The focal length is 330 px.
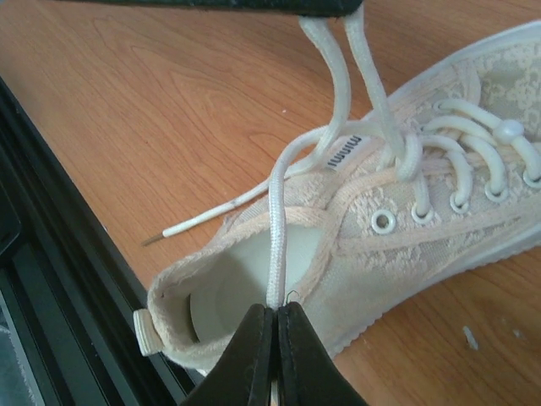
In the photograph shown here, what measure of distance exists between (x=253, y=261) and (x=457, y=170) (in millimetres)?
94

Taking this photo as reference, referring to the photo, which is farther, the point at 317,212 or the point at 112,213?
the point at 112,213

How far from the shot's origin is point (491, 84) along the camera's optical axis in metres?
0.153

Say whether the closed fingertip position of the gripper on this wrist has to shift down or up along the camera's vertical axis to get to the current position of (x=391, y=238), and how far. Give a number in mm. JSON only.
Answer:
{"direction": "up", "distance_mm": 21}

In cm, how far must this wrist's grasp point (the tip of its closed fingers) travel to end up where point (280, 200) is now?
3.6

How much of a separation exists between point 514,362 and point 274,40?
25.2 cm

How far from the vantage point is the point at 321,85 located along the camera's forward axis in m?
0.231

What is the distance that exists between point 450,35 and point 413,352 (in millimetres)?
193

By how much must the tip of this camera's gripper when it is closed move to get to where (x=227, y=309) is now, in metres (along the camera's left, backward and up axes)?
(0.021, -0.061, -0.017)

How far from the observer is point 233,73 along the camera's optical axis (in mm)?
261

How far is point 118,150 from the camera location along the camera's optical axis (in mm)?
273

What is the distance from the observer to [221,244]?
132 mm

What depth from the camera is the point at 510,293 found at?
0.156 meters

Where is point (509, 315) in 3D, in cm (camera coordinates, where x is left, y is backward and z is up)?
(-11.2, -15.3, -5.3)

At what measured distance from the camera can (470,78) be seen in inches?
5.76

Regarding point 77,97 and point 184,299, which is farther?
point 77,97

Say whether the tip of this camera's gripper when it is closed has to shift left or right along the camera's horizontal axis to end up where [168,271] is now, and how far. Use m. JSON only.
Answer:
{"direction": "left", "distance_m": 0.039}

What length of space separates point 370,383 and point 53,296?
22.8 cm

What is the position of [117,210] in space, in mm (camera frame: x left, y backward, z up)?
(117, -252, -6)

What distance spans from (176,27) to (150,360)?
0.913 feet

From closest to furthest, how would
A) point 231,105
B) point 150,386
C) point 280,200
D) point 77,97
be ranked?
point 280,200 < point 150,386 < point 231,105 < point 77,97

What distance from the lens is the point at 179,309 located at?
0.457ft

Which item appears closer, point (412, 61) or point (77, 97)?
point (412, 61)

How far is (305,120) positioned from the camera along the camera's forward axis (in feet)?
0.738

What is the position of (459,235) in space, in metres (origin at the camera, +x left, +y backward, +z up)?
(-0.069, -0.121, -0.012)

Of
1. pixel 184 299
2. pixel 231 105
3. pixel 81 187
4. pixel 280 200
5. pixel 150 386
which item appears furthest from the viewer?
pixel 81 187

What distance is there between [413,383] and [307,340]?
4.84 inches
